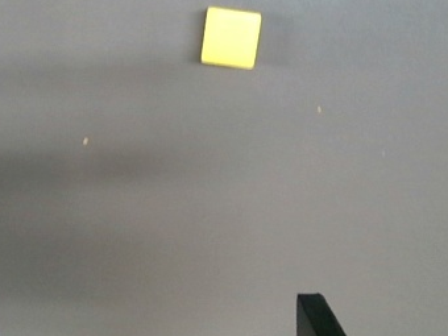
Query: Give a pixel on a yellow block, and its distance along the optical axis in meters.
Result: [231, 37], 0.471 metres
